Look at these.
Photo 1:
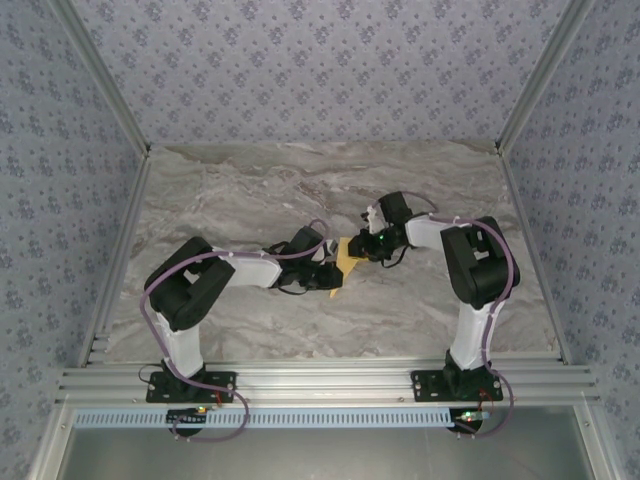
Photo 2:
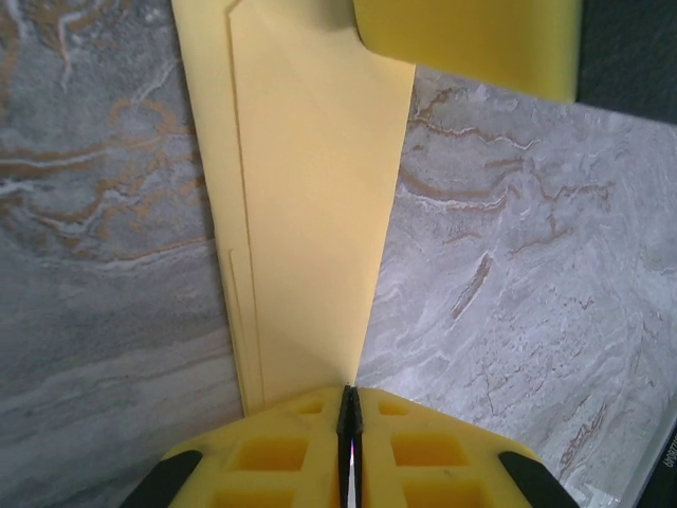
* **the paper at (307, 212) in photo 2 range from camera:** 0.082 m
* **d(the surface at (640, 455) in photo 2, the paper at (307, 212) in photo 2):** 0.299 m
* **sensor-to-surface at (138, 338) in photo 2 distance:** 0.067 m
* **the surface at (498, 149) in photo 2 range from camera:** 0.127 m
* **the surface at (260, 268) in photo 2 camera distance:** 0.078 m
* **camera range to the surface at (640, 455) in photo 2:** 0.262 m
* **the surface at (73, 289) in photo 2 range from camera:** 0.061 m
